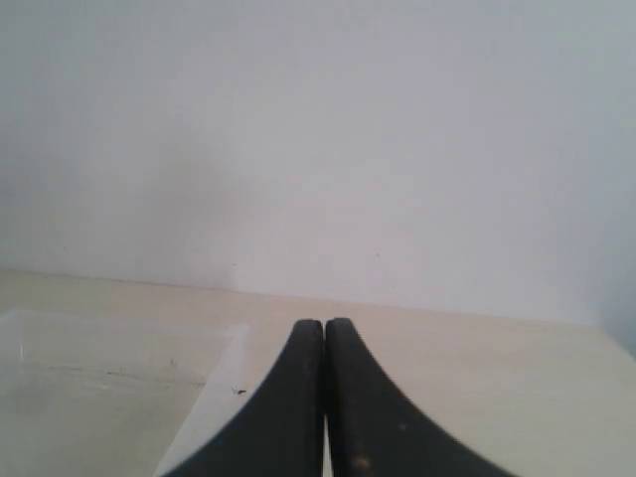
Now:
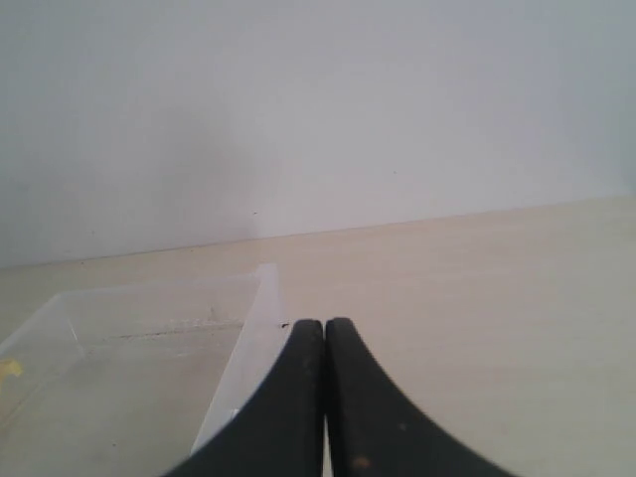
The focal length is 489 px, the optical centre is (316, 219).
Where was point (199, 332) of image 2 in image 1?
[153, 380]
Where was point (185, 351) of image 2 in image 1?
[134, 398]
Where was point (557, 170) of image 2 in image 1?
[531, 288]
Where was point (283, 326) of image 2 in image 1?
[239, 392]
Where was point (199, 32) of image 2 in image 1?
[223, 85]
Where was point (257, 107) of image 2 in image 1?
[262, 166]
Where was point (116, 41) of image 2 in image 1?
[142, 74]
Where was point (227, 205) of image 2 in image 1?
[208, 251]
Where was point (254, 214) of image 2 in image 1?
[233, 266]
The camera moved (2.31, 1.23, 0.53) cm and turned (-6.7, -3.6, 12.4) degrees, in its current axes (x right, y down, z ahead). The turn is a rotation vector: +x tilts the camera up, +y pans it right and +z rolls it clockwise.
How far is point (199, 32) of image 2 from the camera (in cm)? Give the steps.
Same point in image 1: (223, 85)
Lens distortion: small
Without the rotation = (223, 85) rotated by (6.7, 3.6, -12.4) degrees = (218, 44)
Disparity in x = 218 − 199 = 19 px
Pixels from centre = 218 − 316 = -98 px
Depth = (focal length × move right − pixels from centre × move ahead) ÷ disparity = (489 × 2.31 − (-98) × 0.53) ÷ 19 = (1129.59 − (-51.94)) ÷ 19 = 1181.53 ÷ 19 = 62.2 cm
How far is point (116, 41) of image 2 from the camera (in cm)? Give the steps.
Same point in image 1: (142, 74)
Lens distortion: small
Without the rotation = (142, 74) rotated by (6.7, 3.6, -12.4) degrees = (136, 53)
Disparity in x = 136 − 116 = 20 px
Pixels from centre = 136 − 316 = -180 px
Depth = (focal length × move right − pixels from centre × move ahead) ÷ disparity = (489 × 2.31 − (-180) × 0.53) ÷ 20 = (1129.59 − (-95.4)) ÷ 20 = 1224.99 ÷ 20 = 61.2 cm
